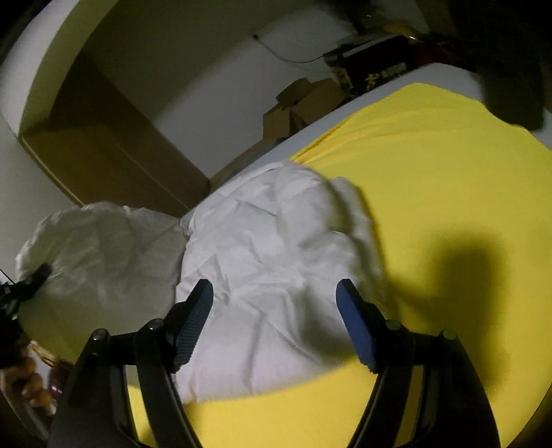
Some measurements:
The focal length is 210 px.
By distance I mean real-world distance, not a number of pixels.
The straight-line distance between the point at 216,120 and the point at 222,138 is 0.168 m.
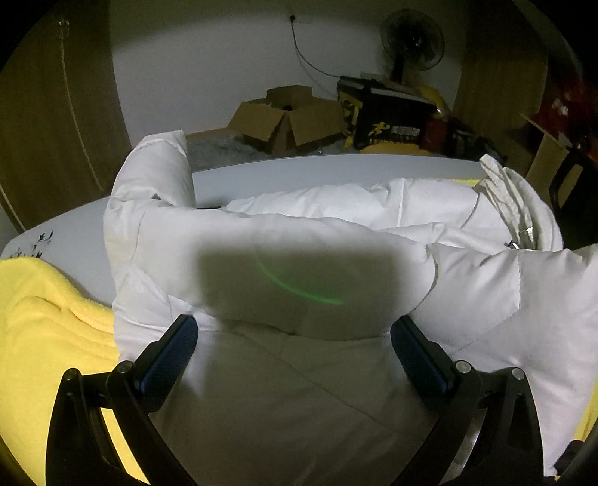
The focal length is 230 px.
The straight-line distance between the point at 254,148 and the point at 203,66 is 0.651 m.
